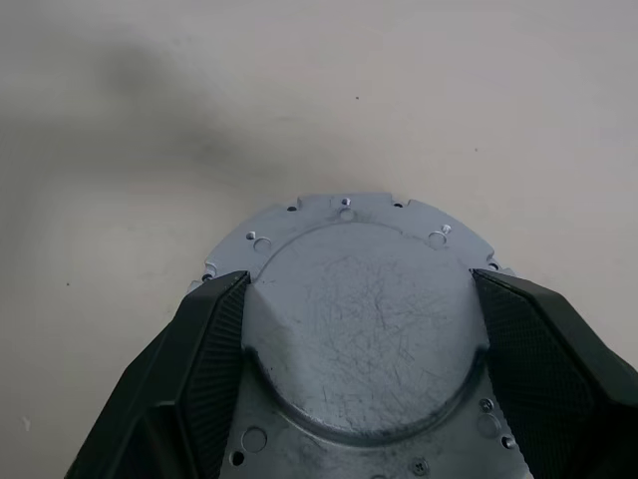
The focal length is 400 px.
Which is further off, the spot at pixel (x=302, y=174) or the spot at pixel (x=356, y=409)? The spot at pixel (x=302, y=174).
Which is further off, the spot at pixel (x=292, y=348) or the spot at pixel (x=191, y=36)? The spot at pixel (x=191, y=36).
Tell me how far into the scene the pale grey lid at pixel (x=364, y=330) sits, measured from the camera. 0.089 meters.
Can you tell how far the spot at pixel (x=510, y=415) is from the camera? 0.077 meters.
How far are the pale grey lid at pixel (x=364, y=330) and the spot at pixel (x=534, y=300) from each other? 0.035 meters.
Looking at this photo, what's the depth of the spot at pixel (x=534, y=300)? 0.073 meters.
